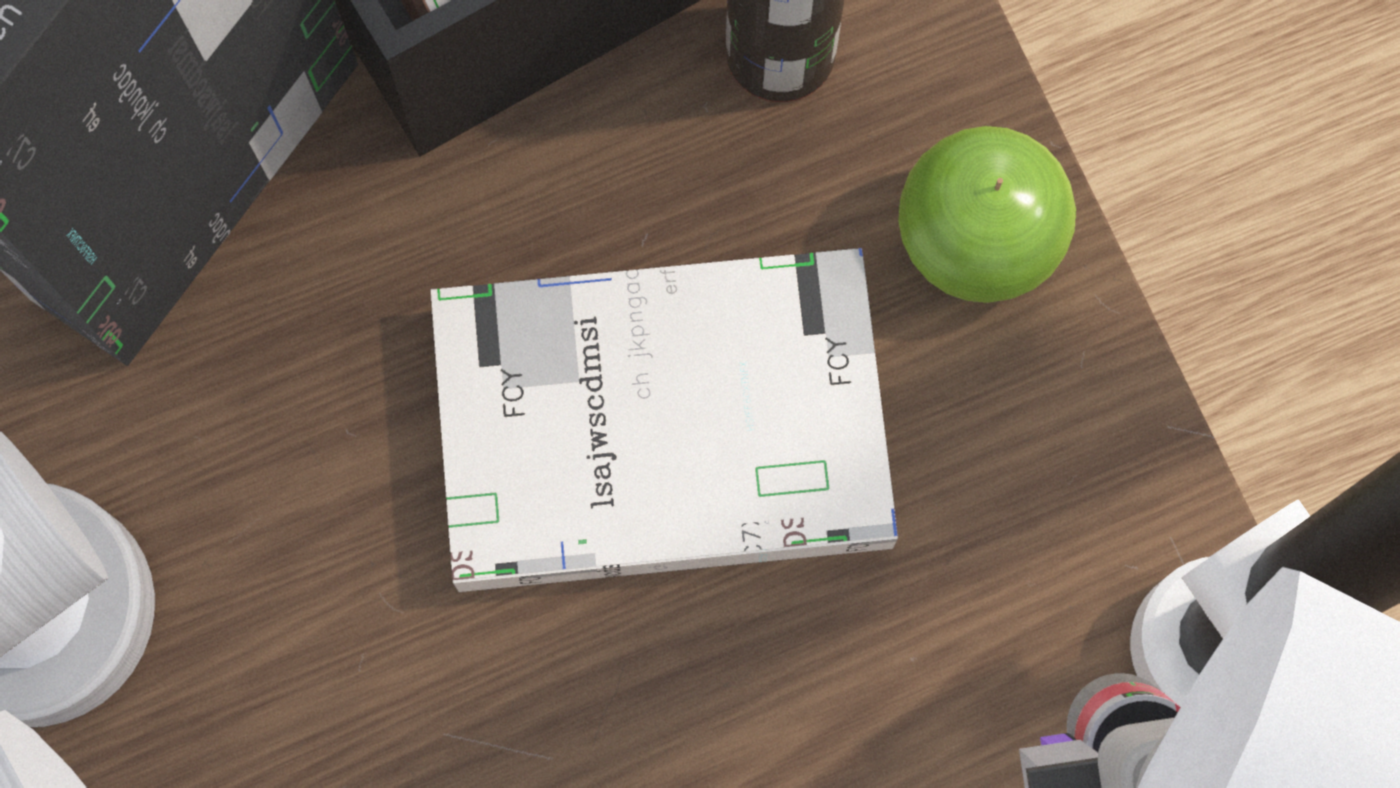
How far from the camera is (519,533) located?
3.330ft

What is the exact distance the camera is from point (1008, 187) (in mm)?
1005

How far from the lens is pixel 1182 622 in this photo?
99.2cm

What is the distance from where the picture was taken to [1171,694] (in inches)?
39.07

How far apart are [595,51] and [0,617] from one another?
0.391 metres

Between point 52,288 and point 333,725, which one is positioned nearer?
point 52,288

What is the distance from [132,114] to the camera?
2.976ft

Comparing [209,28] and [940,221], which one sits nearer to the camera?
[209,28]

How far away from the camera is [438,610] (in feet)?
3.389

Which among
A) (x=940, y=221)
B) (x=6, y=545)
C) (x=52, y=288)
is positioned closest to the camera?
(x=6, y=545)

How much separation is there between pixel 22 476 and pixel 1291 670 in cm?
65.2

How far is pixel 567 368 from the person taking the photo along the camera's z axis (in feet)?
3.391

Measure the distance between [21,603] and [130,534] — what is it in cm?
14.4

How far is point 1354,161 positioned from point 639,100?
117.5 centimetres

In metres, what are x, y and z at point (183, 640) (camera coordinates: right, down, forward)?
(-0.233, 0.111, 1.029)

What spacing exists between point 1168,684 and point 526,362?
0.319 metres

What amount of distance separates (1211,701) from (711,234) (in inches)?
27.14

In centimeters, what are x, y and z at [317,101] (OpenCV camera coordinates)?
(-18.1, -13.8, 107.7)

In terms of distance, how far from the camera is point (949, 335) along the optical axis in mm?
1065

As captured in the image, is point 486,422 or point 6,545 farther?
point 486,422

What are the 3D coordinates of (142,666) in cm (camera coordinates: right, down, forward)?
(-25.1, 12.3, 102.6)

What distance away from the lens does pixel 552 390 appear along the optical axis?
1.031 metres

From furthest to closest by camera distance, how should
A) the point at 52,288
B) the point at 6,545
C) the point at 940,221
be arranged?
the point at 940,221 > the point at 52,288 > the point at 6,545
